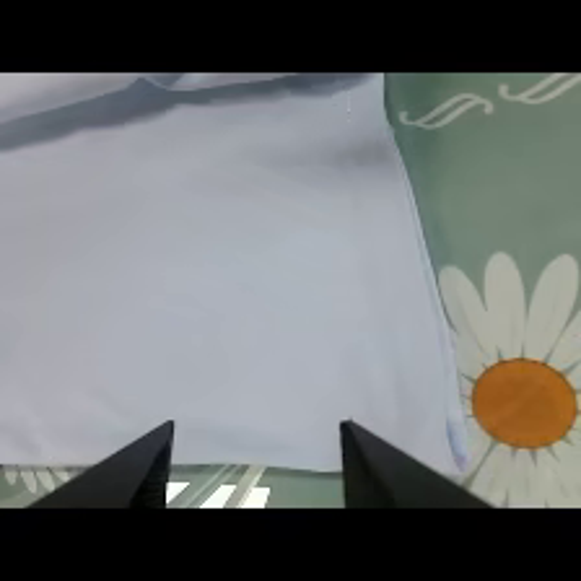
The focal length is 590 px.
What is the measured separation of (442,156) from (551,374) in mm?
94

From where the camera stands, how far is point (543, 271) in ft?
0.726

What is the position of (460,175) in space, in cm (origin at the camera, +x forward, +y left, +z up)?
(22.5, -7.9, 5.6)

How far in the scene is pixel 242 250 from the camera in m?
0.280

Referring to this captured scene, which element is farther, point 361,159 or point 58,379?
point 58,379

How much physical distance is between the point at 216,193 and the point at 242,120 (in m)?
0.035

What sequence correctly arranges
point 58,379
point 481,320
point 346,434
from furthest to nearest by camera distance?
point 58,379 → point 481,320 → point 346,434

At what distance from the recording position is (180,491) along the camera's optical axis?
0.346 meters

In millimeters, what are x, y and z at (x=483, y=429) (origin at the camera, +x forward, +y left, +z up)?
(250, -97, -44)

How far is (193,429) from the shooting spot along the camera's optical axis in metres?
0.328

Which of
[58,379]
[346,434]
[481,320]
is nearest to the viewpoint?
[346,434]

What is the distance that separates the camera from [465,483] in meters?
0.262

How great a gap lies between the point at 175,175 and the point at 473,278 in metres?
0.144

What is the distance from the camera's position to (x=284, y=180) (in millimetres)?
260

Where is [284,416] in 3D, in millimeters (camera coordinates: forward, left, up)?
(297, -16, -46)

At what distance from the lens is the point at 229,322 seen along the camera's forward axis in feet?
0.971

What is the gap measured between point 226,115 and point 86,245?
0.365ft

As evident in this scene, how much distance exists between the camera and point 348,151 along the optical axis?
24.3cm

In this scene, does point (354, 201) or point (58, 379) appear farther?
point (58, 379)

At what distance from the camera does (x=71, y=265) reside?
0.334 metres

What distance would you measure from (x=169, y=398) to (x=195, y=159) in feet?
0.427

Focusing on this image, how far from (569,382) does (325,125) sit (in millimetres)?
139

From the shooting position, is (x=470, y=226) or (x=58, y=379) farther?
(x=58, y=379)
